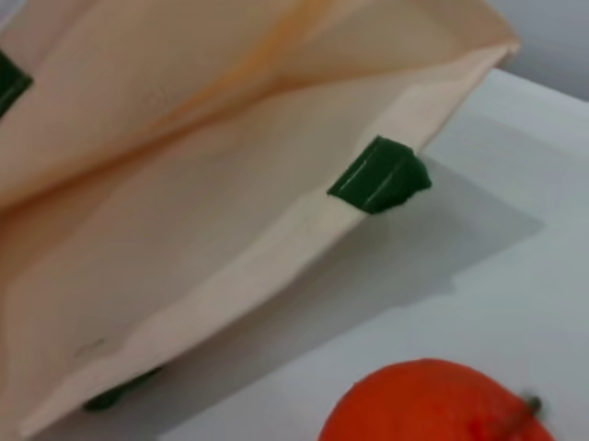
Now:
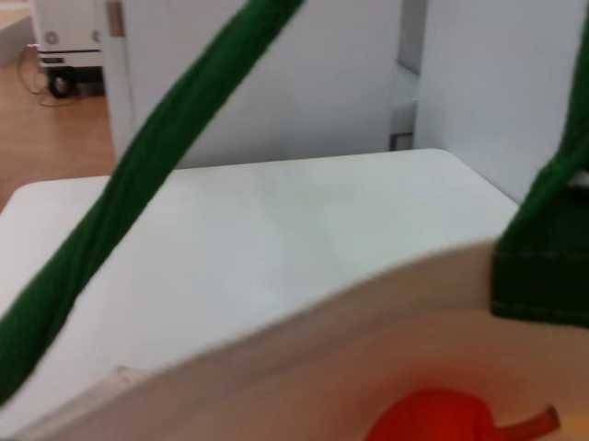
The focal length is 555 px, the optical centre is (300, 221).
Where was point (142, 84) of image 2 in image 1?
out of view
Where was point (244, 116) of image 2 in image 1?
out of view
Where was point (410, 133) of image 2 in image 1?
out of view
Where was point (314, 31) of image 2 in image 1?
out of view
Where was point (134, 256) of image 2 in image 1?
out of view
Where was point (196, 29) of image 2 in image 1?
out of view
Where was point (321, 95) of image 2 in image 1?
out of view
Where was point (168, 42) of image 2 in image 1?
out of view
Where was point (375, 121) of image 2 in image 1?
out of view
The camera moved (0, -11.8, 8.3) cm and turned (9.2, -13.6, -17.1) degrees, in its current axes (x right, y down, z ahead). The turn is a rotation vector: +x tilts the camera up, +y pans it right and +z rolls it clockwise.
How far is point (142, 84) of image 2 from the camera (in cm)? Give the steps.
In image 1: out of view, so can't triangulate
Depth by eye ≈ 72.9 cm
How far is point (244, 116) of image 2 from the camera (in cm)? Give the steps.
In image 1: out of view, so can't triangulate
Depth by eye ≈ 79.8 cm
